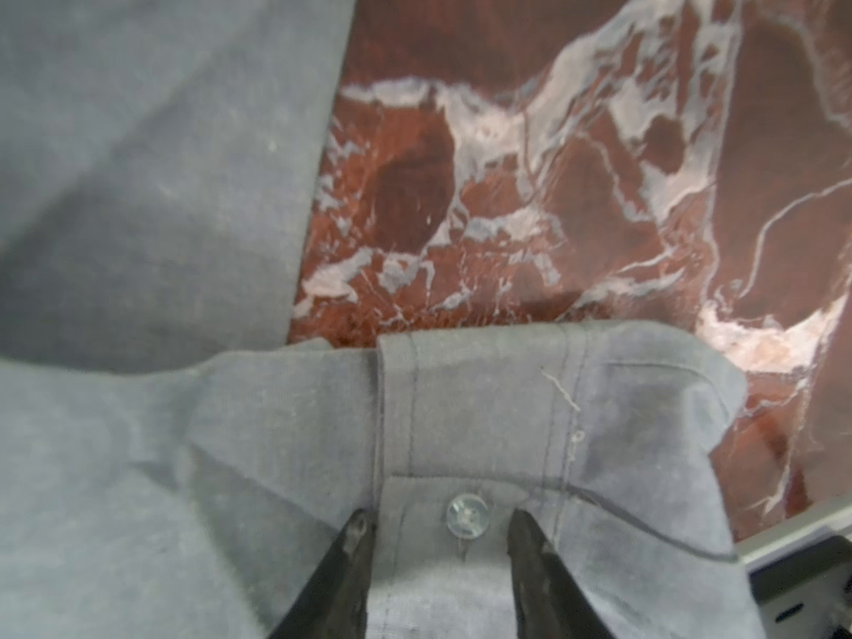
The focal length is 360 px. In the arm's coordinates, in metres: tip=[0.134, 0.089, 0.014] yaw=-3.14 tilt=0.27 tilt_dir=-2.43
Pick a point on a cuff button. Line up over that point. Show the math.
Cuff button: pixel (467, 517)
Going straight down, the gripper lands at: (432, 527)
Error right in the image ≈ 0.009 m
Error up in the image ≈ 0.004 m
Image right, in the arm's axes = (cos(yaw), sin(yaw)) = (cos(-3.14), sin(-3.14)) = (-1.000, -0.002)
Image up, in the arm's axes = (-sin(yaw), cos(yaw)) = (0.002, -1.000)
Move = error right × image right + error up × image up = 0.009 × (-1.000, -0.002) + 0.004 × (0.002, -1.000) = (-0.009, -0.004) m
Goal = tip + move = (0.134, 0.089) + (-0.009, -0.004) = (0.125, 0.085) m
Length of the move = √((-0.009)² + (-0.004)²) = 0.010 m
Lined up before the move (within 0.02 m)? 0.010 < 0.02, so yes
